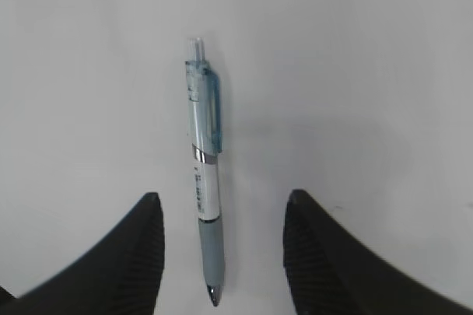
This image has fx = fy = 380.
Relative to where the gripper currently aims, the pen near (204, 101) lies 0.7cm to the left and 0.5cm up.
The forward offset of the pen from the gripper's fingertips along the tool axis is 7.6cm.
